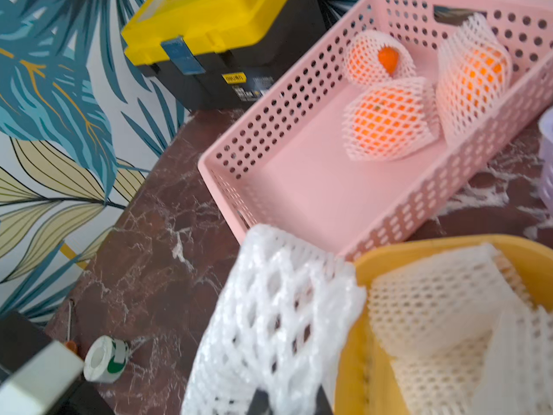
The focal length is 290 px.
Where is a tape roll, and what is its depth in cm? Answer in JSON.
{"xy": [105, 359], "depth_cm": 39.4}
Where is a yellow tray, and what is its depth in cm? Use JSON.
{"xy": [543, 264], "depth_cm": 19.1}
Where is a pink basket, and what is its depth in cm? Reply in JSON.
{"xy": [260, 125], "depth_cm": 41.6}
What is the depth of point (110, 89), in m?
0.60
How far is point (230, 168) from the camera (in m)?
0.43
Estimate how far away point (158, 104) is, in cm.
68.3
